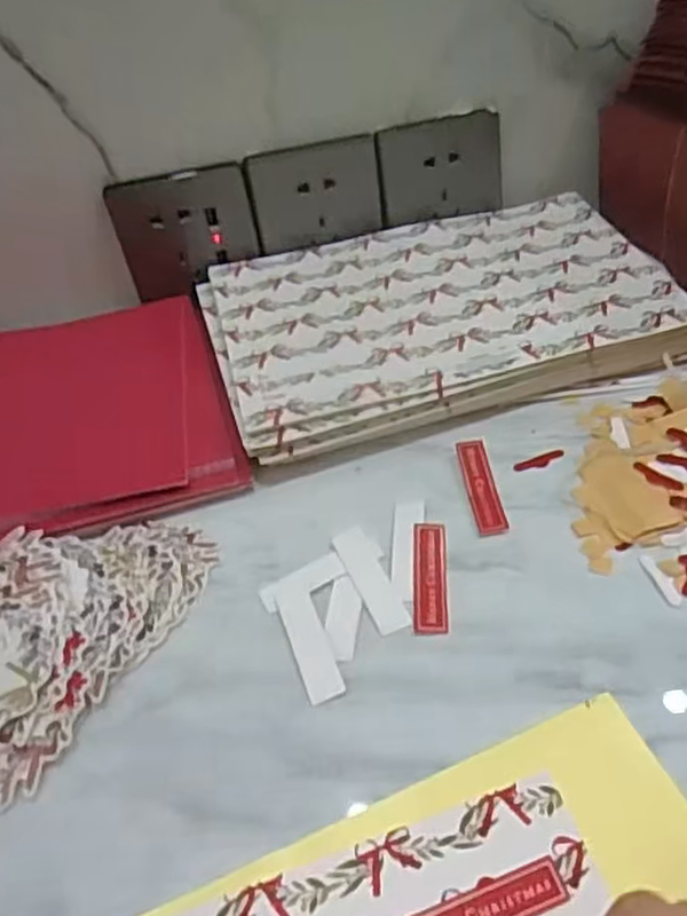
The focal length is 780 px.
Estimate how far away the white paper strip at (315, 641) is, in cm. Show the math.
Edges: (285, 578), (327, 701)
True size ≈ 5.6 cm
Size in the image = √((327 − 285)² + (701 − 578)²) = 130 px
Depth = focal length × true size ÷ size in the image = 780 × 5.6 ÷ 130 = 33.6 cm
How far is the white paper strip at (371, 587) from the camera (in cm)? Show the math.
Edges: (347, 530), (400, 630)
True size ≈ 5.2 cm
Size in the image = √((400 − 347)² + (630 − 530)²) = 113 px
Depth = focal length × true size ÷ size in the image = 780 × 5.2 ÷ 113 = 35.9 cm
